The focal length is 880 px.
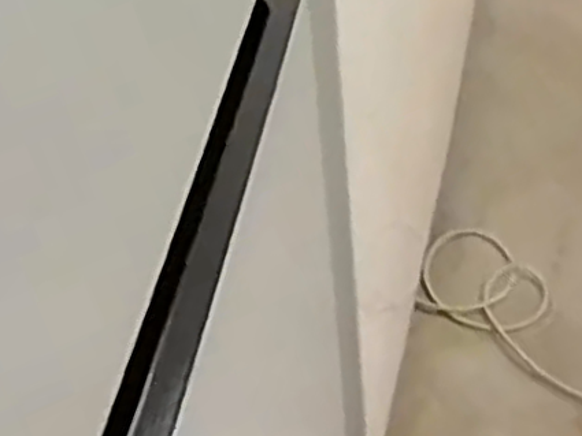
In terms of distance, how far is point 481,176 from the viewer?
1441 mm

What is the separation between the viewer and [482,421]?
42.65 inches

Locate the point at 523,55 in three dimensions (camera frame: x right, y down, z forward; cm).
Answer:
(44.5, -31.1, 163.8)

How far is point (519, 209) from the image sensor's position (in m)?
1.35

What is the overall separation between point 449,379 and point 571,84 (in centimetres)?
69.1

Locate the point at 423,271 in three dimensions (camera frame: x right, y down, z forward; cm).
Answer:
(18.7, 7.4, 122.5)

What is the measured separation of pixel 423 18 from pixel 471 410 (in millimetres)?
576

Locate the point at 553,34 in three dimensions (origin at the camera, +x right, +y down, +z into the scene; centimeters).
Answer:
(51.4, -35.8, 166.7)

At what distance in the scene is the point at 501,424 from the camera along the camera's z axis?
107.5cm

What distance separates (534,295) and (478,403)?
7.81 inches

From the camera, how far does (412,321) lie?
1.18 metres

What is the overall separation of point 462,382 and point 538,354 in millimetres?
121

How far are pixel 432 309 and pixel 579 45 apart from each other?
718 mm

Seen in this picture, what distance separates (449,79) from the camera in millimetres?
1365

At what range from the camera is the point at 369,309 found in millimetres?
1097

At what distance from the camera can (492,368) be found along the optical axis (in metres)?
1.14

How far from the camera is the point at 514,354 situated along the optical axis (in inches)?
45.62

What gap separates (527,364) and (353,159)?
1.166 ft
